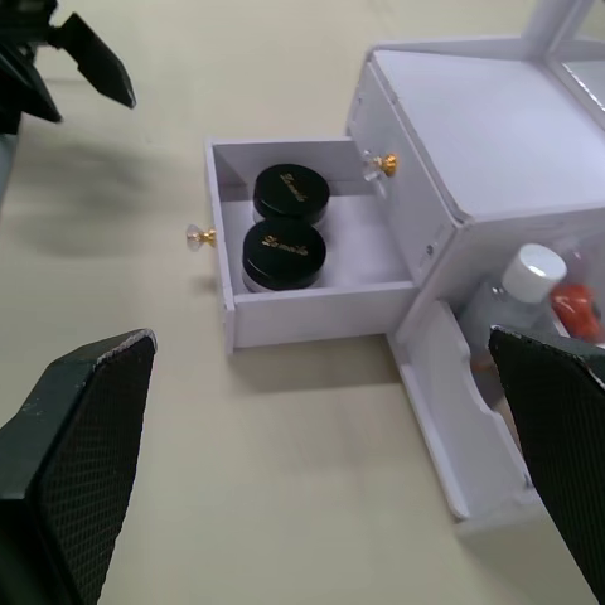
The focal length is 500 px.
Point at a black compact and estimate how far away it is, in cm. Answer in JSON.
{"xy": [282, 248], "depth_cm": 31.8}
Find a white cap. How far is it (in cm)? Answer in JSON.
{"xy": [537, 267], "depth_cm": 23.4}
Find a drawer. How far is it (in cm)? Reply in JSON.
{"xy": [361, 296], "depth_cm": 28.5}
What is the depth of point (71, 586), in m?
0.063
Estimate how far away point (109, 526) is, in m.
0.074
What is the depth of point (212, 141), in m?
0.356
